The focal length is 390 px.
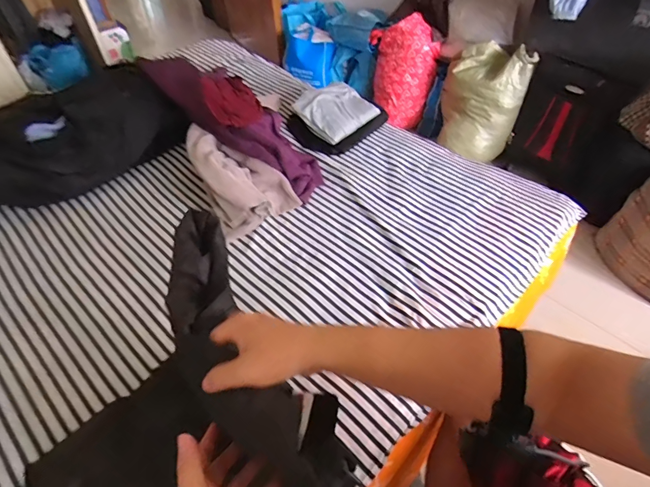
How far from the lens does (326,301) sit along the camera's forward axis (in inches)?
31.13

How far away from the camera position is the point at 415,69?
5.749 ft

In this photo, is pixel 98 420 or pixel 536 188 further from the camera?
pixel 536 188

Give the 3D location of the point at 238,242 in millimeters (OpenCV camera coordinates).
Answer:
(-188, -2, 910)

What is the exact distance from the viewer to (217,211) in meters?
0.945

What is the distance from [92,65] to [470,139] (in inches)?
73.65

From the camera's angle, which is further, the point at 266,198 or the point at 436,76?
the point at 436,76

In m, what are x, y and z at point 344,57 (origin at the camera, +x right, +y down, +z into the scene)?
(0.110, -0.980, 2.069)

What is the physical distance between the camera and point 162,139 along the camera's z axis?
1101 mm

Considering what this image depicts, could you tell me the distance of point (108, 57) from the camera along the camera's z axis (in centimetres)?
189.2

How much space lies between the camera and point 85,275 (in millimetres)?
879

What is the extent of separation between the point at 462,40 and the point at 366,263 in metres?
1.329

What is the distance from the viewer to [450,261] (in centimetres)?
84.5

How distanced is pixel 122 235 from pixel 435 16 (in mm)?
1524

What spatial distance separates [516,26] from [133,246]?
1.585 meters

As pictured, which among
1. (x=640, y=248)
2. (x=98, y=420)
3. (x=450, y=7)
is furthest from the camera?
(x=450, y=7)

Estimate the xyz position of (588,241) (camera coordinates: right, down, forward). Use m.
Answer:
(1.071, -0.009, 1.482)

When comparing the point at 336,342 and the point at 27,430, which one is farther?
the point at 27,430

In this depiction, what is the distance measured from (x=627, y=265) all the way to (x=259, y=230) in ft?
4.183

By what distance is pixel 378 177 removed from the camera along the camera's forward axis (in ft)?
3.483

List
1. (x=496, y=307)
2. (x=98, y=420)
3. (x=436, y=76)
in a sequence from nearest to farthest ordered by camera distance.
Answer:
(x=98, y=420) → (x=496, y=307) → (x=436, y=76)

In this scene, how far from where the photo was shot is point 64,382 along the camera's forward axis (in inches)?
28.75

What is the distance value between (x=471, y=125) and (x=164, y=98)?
3.898 ft
